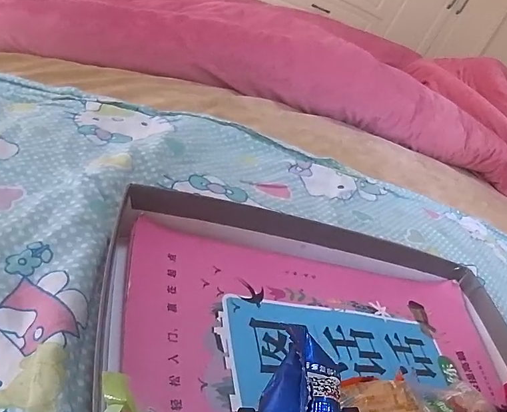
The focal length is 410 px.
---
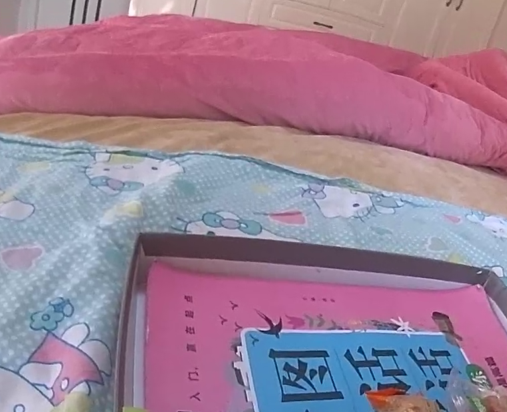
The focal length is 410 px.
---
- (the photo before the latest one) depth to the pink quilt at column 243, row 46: 56.5 centimeters
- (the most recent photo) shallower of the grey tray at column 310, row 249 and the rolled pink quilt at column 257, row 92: the grey tray
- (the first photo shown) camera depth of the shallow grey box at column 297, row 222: 29.2 centimeters
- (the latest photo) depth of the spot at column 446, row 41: 254.5 centimeters
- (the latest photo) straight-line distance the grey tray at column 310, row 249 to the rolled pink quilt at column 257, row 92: 35.6 centimeters
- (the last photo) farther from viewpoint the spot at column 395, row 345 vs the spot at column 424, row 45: the spot at column 424, row 45
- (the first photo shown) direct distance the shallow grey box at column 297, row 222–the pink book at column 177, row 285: 10.2 centimeters
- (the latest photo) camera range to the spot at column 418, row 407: 17.8 centimeters
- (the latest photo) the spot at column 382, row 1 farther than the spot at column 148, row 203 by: 207.0 centimeters
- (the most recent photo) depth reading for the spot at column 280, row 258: 28.8 centimeters
